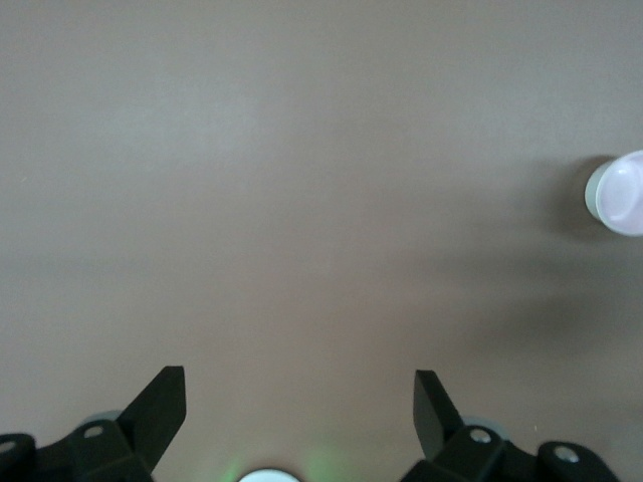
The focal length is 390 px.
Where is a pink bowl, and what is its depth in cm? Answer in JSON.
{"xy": [623, 193], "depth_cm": 58.2}
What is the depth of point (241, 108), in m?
0.58
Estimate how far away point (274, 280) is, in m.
0.64
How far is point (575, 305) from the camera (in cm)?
63.3
